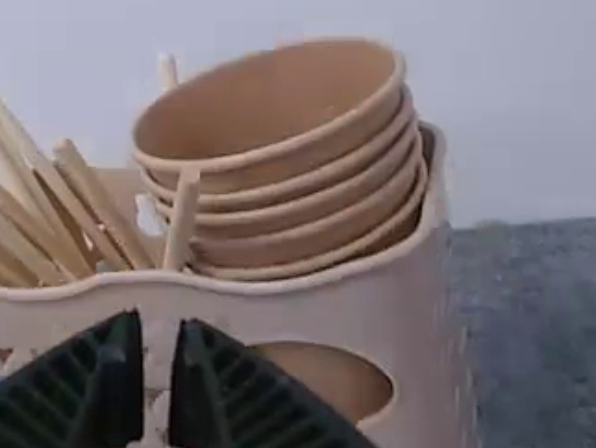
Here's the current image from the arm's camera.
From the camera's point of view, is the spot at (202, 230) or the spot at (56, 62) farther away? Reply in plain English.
The spot at (56, 62) is the more distant one.
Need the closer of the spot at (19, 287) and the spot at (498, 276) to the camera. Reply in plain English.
the spot at (19, 287)
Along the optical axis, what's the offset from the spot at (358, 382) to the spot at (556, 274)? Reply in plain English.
Something like 21.3 centimeters.
